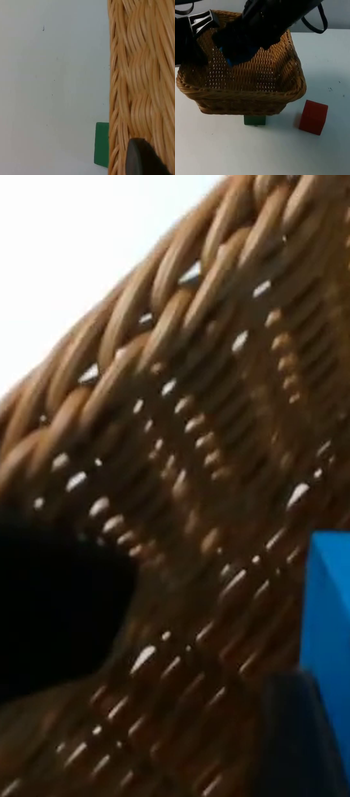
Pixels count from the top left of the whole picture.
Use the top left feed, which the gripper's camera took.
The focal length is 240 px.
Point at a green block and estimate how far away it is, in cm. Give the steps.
Position in the image: (101, 143)
Opposite edges: (101, 122), (101, 166)
Size in pixels = 166 - 122 = 44 px
Real size ≈ 4.9 cm
Distance from the camera = focal length · real size / size in pixels = 240 · 4.9 / 44 = 26.7 cm
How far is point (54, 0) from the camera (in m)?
0.305
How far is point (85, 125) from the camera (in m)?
0.298
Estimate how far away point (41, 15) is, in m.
0.292
